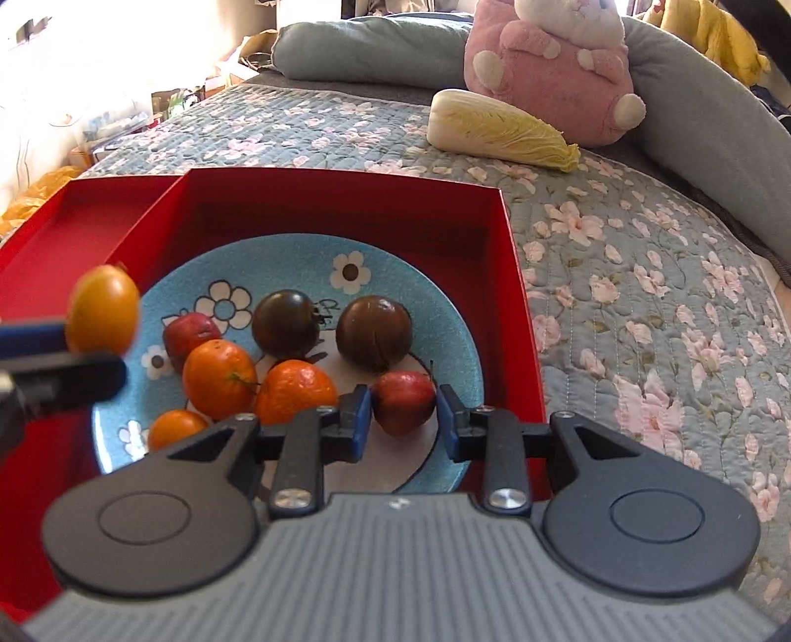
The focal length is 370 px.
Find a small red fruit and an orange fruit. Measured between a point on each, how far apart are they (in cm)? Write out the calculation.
Small red fruit: pixel (405, 397), depth ≈ 13.4 cm
Orange fruit: pixel (295, 386), depth ≈ 14.8 cm
Offset across the image ≈ 4.6 cm
Depth offset = 14.8 - 13.4 = 1.4 cm
Distance = √(offset across the image² + depth offset²) = √(4.6² + 1.4²) = 4.8 cm
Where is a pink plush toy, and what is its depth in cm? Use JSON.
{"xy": [553, 59], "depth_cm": 43.3}
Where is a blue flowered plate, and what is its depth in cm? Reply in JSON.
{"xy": [223, 284], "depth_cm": 21.7}
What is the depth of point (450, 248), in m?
0.26
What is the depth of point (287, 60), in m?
0.62
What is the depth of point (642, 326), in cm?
24.7
